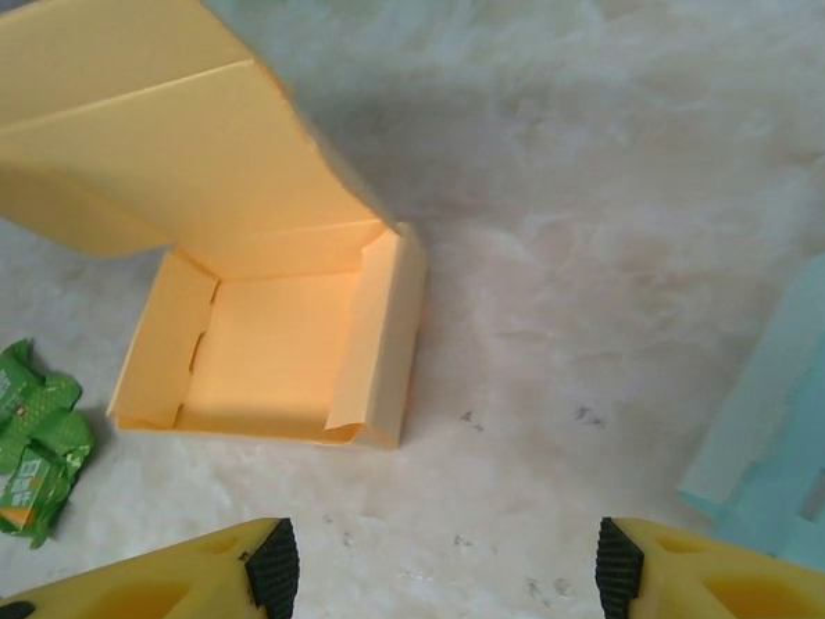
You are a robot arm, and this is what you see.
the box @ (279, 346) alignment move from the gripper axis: Left: 94mm; down: 67mm.
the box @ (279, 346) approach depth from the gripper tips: 210mm.
